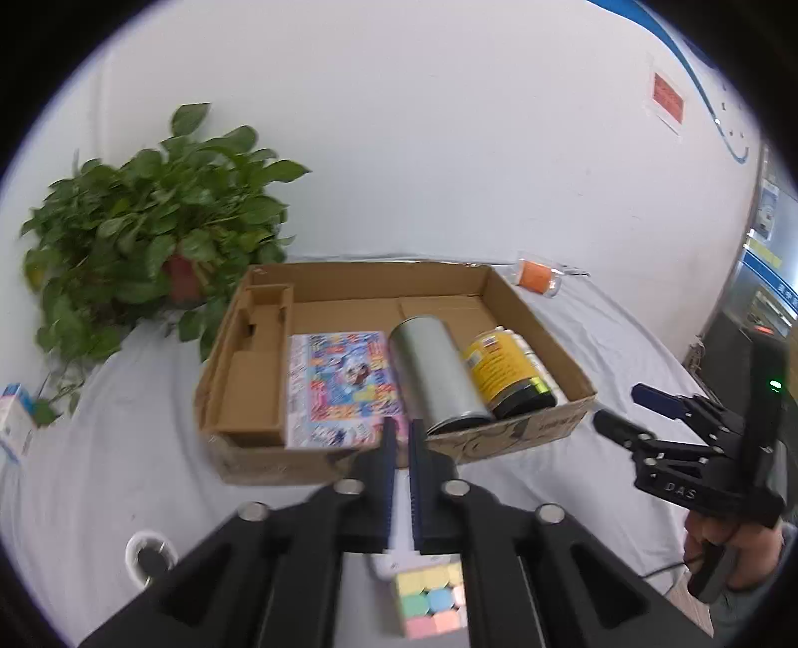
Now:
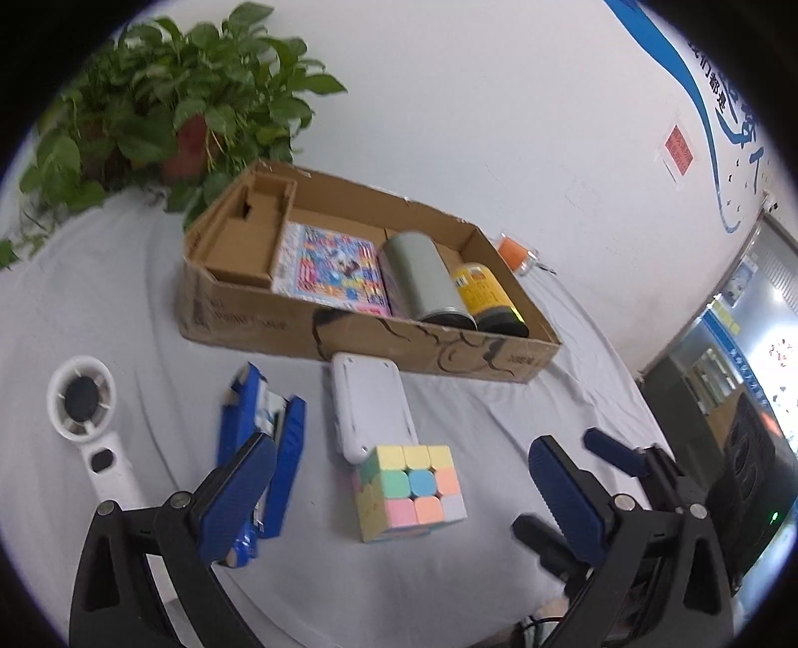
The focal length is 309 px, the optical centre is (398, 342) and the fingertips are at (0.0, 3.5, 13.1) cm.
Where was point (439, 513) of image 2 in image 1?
[456, 622]
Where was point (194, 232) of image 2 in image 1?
[202, 388]
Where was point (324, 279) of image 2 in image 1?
[337, 399]
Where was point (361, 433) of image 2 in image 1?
[390, 553]
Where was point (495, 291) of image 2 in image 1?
[512, 361]
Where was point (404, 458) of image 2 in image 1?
[424, 581]
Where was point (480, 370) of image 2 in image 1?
[511, 446]
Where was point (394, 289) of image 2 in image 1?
[408, 386]
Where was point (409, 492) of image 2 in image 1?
[428, 609]
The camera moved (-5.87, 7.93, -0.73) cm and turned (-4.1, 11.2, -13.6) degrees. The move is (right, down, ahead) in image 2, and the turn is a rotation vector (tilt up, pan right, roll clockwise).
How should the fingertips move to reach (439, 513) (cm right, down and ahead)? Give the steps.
Match in image 1: (456, 622)
Lens distortion: too large to triangulate
Depth by eye ~ 16.0 cm
Right of the camera ~ 2.4 cm
Down from the camera ~ 10.0 cm
Offset = (right, down, depth) - fingertips = (2.4, 10.0, 16.0) - (0.0, 3.5, 13.1) = (2.4, 6.5, 2.9) cm
Between the fingers? no
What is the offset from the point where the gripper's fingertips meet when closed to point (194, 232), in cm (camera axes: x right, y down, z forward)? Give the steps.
Match in image 1: (202, 388)
Lens distortion: noticeable, but triangulation still works here
With the camera's turn undone = (202, 388) rotated by (4.1, -11.2, 13.6) degrees = (101, 309)
Disparity in x = 101 - 194 = -93 px
Pixels from centre = 101 - 398 = -297 px
Depth = (focal length * move right - pixels from centre * move ahead) / disparity = (309 * (-5.87) - (-297) * (-0.73)) / (-93) = (-1813.83 - 216.81) / (-93) = -2030.64 / (-93) = 21.8 cm
Right of the camera ~ -18.2 cm
Down from the camera ~ -9.9 cm
Offset = (right, down, depth) - fingertips = (-18.2, -9.9, 21.8) - (0.0, 3.5, 13.1) = (-18.2, -13.4, 8.7) cm
Between the fingers? no
